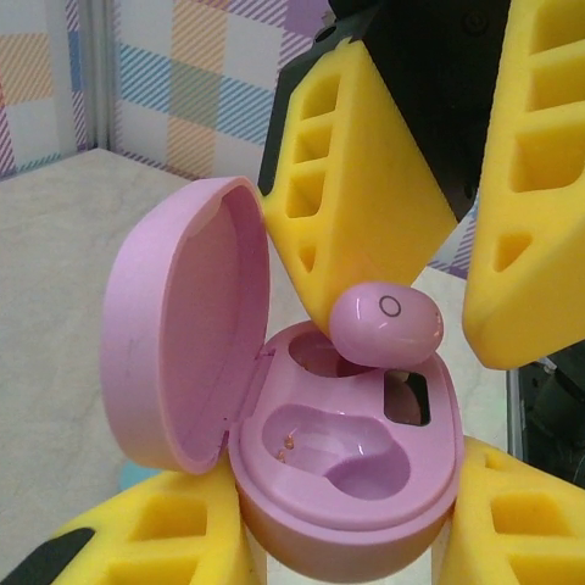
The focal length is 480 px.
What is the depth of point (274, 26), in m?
0.686
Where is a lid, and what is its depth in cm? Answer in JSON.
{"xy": [210, 310], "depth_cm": 8.2}
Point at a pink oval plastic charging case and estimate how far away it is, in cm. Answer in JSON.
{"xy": [345, 450], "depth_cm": 7.5}
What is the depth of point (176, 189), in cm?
74.2
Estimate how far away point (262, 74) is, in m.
0.725
